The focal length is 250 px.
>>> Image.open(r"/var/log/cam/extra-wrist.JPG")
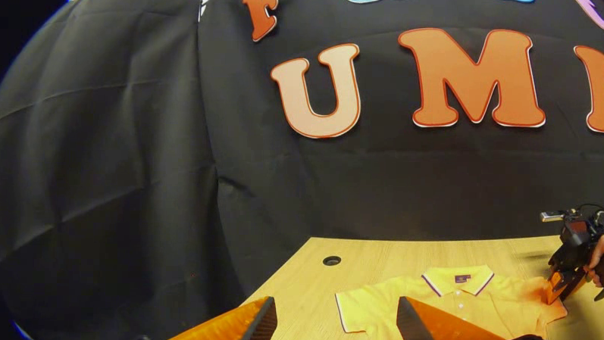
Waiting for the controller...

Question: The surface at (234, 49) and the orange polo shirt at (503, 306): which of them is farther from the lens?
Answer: The surface at (234, 49).

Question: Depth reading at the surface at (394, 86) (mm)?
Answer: About 596 millimetres.

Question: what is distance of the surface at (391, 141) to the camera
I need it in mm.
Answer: About 639 millimetres.

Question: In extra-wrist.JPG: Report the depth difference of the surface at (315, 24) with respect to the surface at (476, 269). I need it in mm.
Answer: About 218 millimetres.

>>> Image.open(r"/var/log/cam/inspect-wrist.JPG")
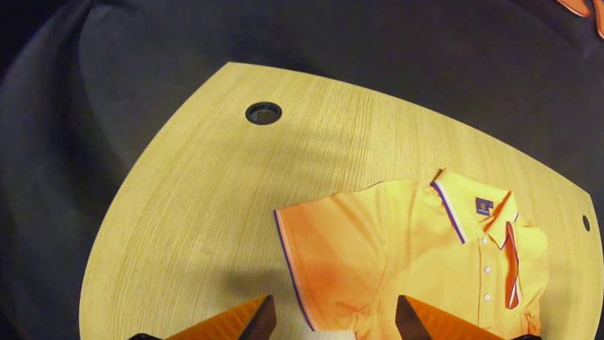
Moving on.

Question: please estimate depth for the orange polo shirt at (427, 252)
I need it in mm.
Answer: About 247 millimetres.

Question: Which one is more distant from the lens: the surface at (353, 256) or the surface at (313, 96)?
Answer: The surface at (313, 96).

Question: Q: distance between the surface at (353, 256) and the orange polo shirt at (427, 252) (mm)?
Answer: About 95 millimetres.

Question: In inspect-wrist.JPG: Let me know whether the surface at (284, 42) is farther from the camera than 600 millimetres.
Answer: No.

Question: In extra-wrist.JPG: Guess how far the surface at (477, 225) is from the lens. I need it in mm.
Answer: About 563 millimetres.

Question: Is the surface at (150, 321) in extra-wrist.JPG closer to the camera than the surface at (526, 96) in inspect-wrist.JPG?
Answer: No.

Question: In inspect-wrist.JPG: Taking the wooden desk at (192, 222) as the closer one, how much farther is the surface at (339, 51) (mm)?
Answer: About 113 millimetres.

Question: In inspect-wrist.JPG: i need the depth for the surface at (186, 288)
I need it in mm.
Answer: About 206 millimetres.

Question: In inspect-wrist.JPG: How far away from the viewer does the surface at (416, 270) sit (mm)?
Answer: About 233 millimetres.

